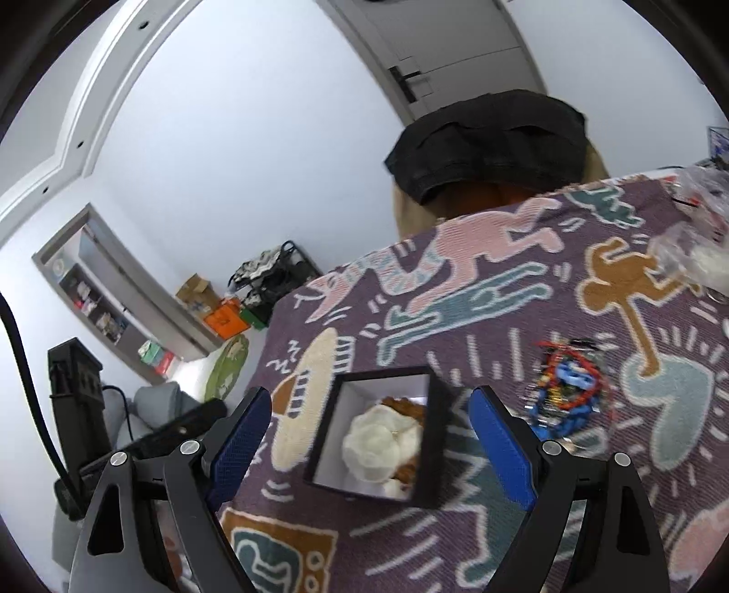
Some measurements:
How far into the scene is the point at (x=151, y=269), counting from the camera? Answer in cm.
~206.3 centimetres
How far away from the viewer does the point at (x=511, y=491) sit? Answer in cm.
~6.6 centimetres
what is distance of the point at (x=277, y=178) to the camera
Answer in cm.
~154.8 centimetres
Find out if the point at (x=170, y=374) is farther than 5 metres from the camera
No
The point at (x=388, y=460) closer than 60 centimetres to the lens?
Yes
